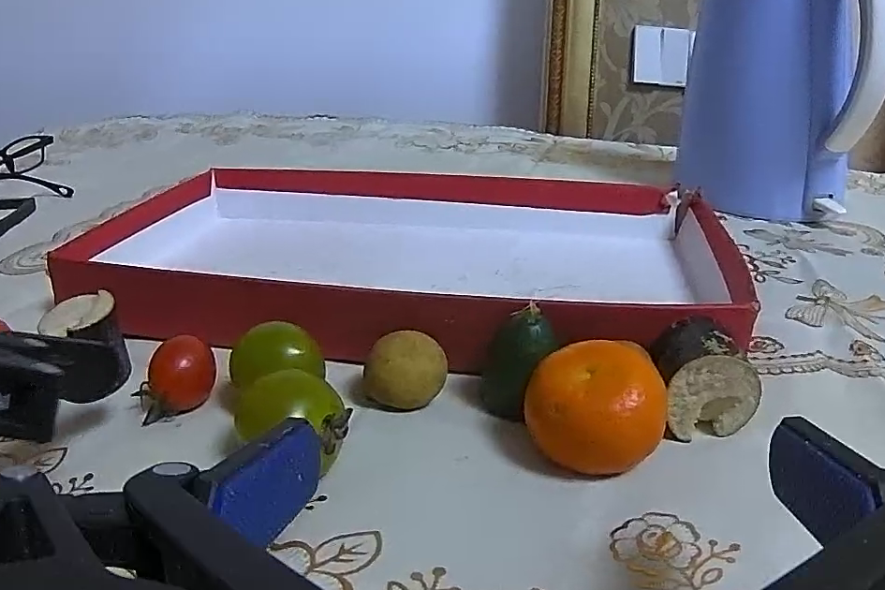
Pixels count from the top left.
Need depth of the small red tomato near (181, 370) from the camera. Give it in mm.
approx. 220 millimeters
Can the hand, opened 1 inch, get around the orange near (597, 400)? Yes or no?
no
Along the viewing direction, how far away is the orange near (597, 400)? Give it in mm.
approx. 205 millimeters
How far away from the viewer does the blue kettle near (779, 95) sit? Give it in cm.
approx. 50.2 centimeters
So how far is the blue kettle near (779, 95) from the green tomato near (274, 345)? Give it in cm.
approx. 41.7 centimeters
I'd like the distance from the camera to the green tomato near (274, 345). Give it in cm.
approx. 22.1 centimeters
